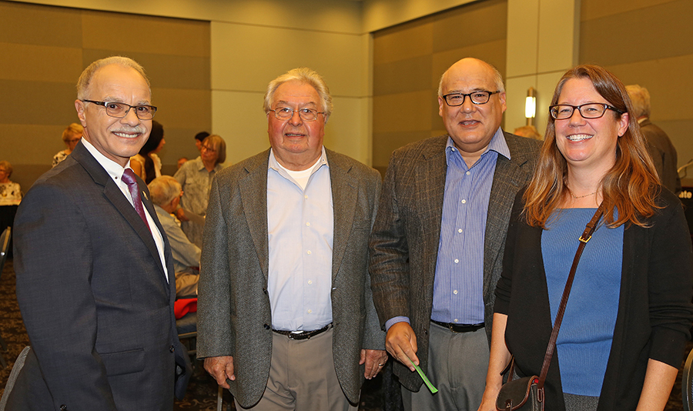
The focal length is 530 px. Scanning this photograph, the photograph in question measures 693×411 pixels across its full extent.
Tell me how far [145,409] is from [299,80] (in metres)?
1.45

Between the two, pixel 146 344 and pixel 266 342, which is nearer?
pixel 146 344

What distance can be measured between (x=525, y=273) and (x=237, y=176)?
1.28 m

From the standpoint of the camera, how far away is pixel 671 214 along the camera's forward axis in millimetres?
1485

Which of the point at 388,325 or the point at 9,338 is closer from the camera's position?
the point at 388,325

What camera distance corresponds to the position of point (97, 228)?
1.56 metres

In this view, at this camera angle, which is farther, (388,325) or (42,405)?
(388,325)

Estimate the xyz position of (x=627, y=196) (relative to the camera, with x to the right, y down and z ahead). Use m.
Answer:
(0.81, -0.03, 1.53)

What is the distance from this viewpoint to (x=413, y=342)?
208 centimetres

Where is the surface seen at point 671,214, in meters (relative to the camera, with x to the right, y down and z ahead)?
(0.90, 0.02, 1.49)

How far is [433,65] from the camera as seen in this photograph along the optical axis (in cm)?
1002

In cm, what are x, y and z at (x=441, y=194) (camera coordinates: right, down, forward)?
(39, -5, 216)

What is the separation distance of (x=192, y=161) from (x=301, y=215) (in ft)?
13.5

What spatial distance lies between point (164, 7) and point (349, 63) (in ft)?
12.6

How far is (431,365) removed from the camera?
2.14 m

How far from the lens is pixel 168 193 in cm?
404

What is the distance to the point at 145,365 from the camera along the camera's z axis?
1.67 m

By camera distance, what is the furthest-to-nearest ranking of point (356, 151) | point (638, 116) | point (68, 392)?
point (356, 151) > point (638, 116) > point (68, 392)

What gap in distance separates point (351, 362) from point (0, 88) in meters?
9.23

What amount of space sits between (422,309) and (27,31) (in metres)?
9.54

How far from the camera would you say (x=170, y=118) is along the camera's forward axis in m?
9.98

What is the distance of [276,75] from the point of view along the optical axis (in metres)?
10.7

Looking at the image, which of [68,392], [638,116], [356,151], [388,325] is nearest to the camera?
[68,392]
